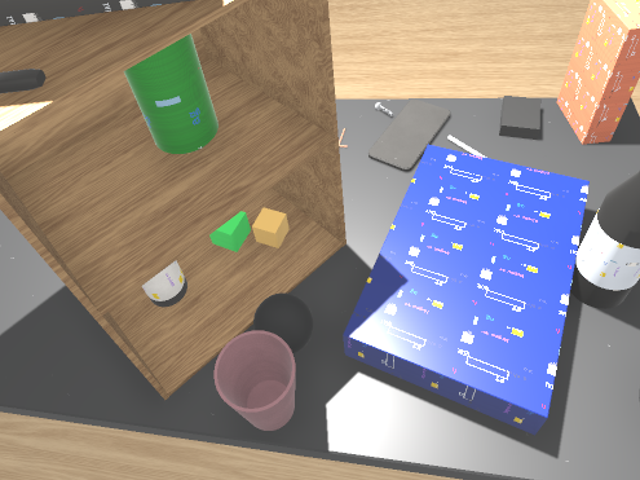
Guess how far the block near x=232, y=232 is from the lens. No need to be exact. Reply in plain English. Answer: The depth of the block near x=232, y=232 is 64 cm.
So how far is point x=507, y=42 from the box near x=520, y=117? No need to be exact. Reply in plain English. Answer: The box near x=520, y=117 lies at a distance from point x=507, y=42 of about 149 cm.
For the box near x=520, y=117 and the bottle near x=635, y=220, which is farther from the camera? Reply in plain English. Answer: Out of the box near x=520, y=117 and the bottle near x=635, y=220, the one further from the camera is the box.
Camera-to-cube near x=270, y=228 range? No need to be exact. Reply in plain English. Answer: From the look of it, the cube near x=270, y=228 is 65 cm from the camera.
